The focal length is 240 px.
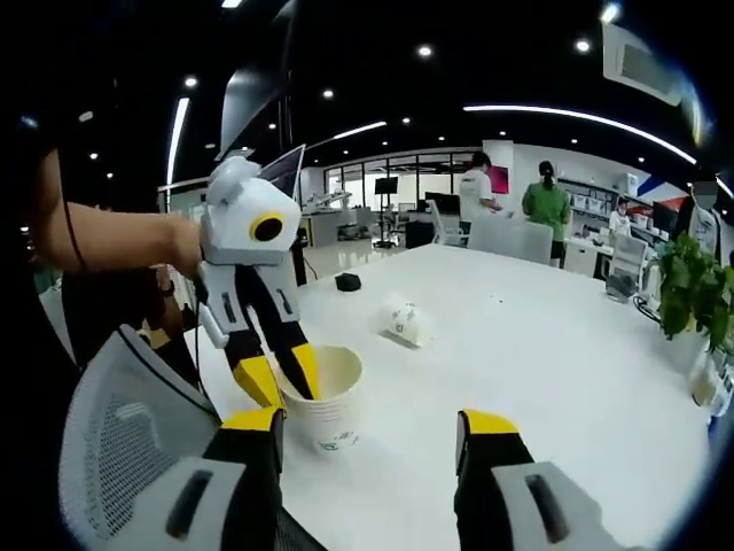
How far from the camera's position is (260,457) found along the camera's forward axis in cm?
6.2

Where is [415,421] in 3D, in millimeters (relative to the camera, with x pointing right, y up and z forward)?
(56, -146, 252)

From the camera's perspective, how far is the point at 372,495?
0.167 metres

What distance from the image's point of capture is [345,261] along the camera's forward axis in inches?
152.50

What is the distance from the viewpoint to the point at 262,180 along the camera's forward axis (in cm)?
16.6

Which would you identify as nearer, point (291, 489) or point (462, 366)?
point (291, 489)

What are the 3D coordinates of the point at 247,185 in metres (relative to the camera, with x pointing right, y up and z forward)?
(-0.090, 0.083, 0.152)

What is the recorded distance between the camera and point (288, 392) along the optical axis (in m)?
0.168

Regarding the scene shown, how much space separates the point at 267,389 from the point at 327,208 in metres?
5.538

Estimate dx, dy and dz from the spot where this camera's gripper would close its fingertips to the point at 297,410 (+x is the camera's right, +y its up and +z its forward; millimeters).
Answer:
(-63, -29, 31)

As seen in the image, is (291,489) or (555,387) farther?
(555,387)

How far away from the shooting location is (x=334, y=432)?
0.166 meters

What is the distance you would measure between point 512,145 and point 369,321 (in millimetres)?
5238

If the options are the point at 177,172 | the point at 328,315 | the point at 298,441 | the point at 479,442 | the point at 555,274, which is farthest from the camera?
the point at 177,172

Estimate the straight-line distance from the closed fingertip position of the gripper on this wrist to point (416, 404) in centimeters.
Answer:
17.7

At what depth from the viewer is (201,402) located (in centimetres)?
24.8

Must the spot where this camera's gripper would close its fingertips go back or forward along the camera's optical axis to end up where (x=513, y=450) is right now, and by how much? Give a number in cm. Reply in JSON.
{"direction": "back", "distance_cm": 6.5}

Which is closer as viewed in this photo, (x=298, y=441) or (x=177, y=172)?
(x=298, y=441)

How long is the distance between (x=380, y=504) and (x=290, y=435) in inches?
5.05

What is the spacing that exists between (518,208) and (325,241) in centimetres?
414.7

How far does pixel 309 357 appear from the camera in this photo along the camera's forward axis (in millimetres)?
186

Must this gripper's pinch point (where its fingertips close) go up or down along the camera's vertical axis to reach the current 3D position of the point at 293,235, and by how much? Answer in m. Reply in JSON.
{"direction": "up", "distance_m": 0.106}

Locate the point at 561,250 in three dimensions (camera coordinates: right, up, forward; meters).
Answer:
(1.963, 0.459, 1.841)

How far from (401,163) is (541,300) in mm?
5724

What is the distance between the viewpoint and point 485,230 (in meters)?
1.072

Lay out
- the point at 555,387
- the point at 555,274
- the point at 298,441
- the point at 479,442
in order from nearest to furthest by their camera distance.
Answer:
1. the point at 479,442
2. the point at 298,441
3. the point at 555,387
4. the point at 555,274

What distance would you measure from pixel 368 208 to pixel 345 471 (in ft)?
17.959
